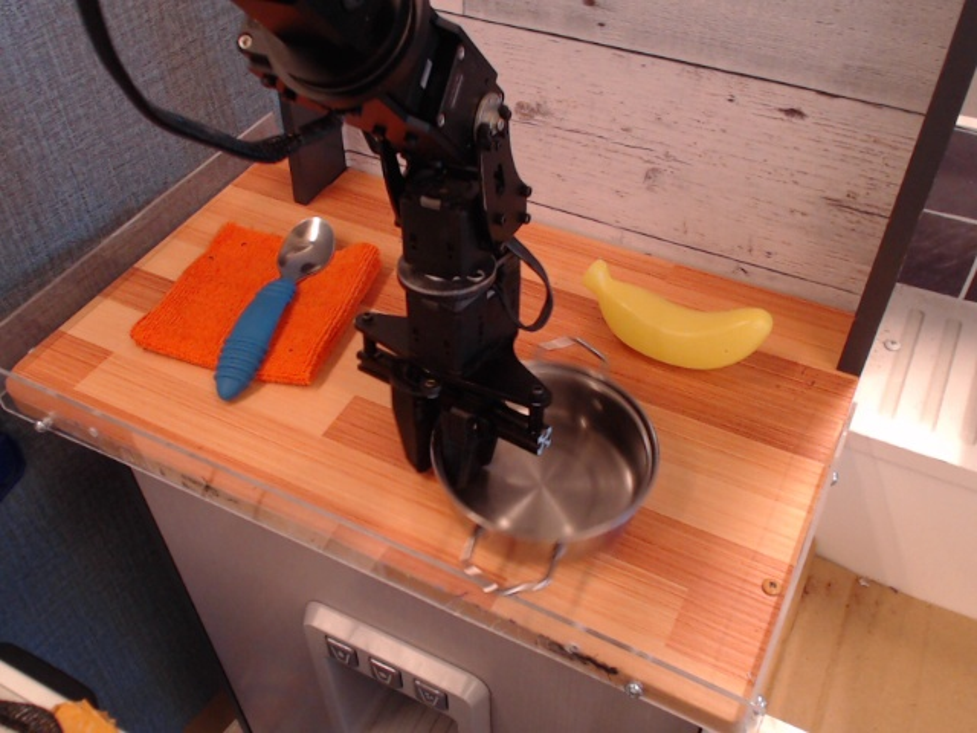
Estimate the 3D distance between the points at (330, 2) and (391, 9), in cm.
2.5
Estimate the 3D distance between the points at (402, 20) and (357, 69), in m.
0.017
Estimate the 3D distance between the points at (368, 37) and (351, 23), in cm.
0.9
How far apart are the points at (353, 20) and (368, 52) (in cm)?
1.2
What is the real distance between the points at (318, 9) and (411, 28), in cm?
3.6
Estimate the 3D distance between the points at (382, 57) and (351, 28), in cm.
1.4
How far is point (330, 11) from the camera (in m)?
0.227
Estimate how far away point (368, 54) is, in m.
0.248
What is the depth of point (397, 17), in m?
0.246
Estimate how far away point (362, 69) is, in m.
0.250
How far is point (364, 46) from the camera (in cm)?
24.5
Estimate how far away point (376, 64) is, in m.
0.252
